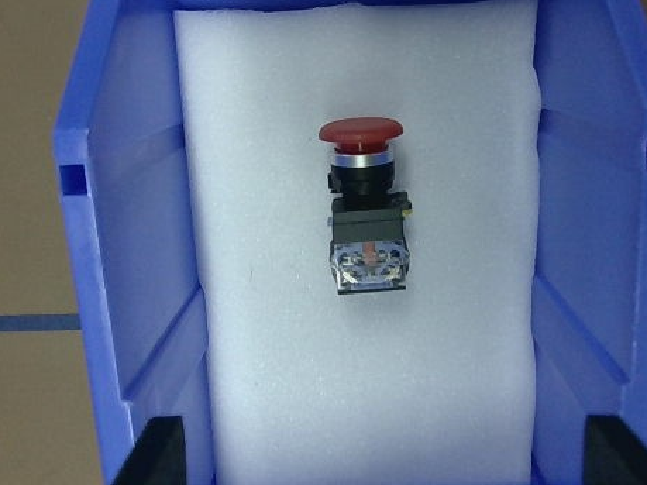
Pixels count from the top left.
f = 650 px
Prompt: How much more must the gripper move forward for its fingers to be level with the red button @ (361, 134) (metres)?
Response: Something like 0.131 metres.

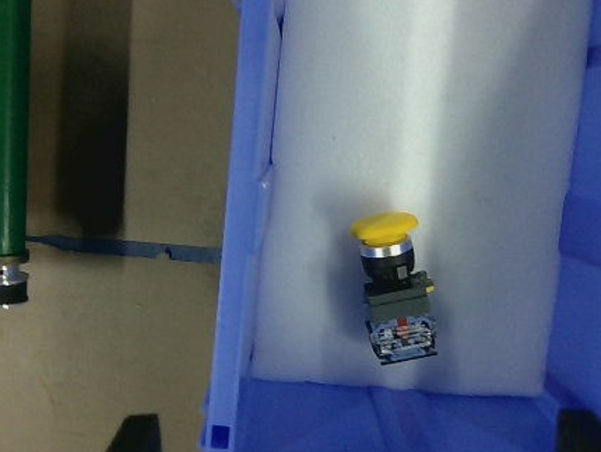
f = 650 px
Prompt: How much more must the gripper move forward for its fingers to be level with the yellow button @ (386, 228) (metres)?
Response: Something like 0.185 metres.

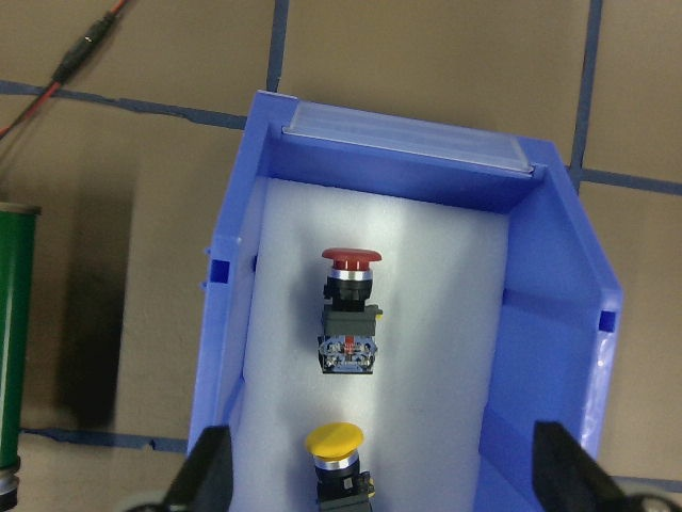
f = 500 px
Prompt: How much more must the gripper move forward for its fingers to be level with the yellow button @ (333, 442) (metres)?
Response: Something like 0.144 metres.

